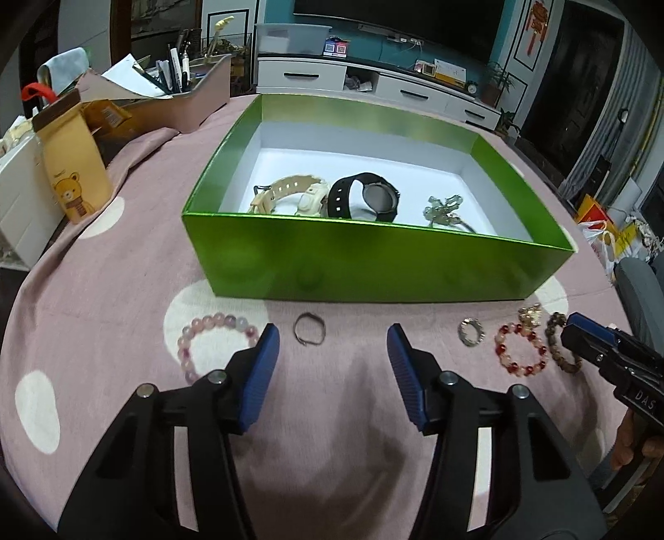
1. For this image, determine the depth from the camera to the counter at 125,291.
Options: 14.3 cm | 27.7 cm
14.3 cm
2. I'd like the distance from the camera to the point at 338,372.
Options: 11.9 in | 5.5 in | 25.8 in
5.5 in
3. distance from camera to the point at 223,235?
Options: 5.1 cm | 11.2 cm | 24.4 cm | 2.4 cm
11.2 cm
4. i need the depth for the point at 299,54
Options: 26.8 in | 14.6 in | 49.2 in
49.2 in
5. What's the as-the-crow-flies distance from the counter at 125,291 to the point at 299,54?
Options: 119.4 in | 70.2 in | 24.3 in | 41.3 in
70.2 in
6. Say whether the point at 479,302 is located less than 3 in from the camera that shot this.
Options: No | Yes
No
